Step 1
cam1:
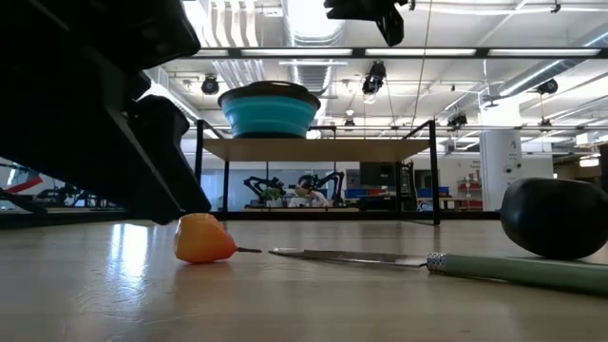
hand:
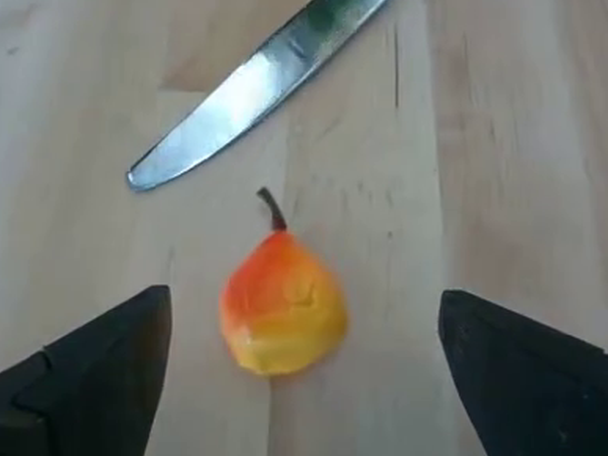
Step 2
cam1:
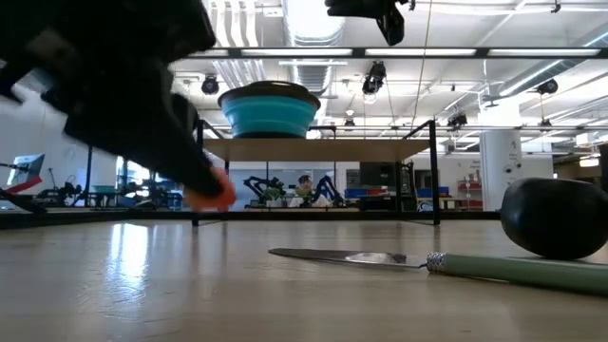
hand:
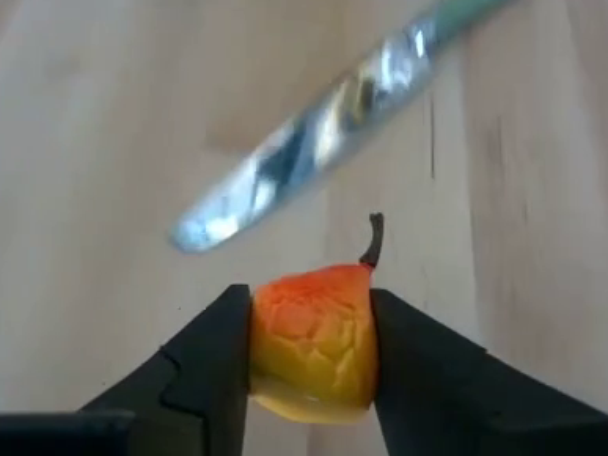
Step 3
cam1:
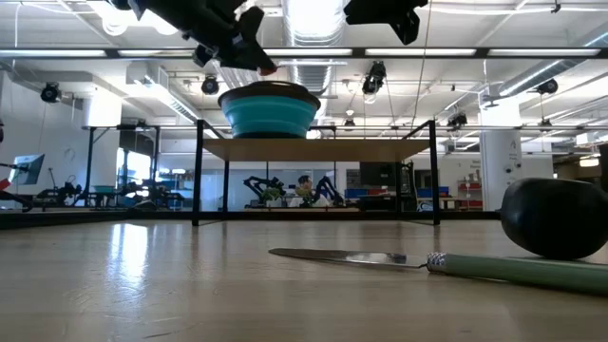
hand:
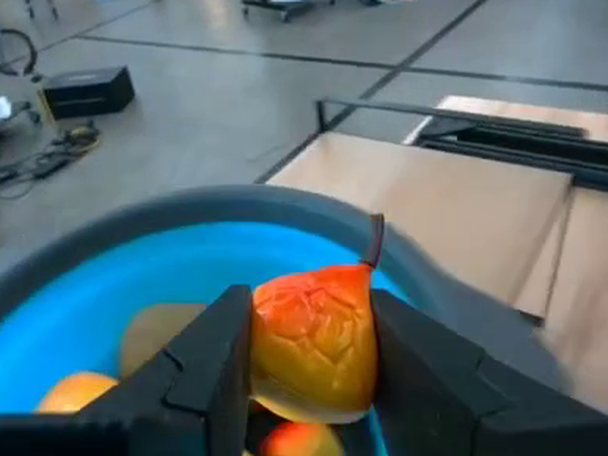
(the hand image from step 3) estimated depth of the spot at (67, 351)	22.6 cm
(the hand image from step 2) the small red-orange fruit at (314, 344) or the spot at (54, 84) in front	The small red-orange fruit at (314, 344)
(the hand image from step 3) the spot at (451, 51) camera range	307.5 cm
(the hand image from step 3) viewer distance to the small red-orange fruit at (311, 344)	8.9 cm
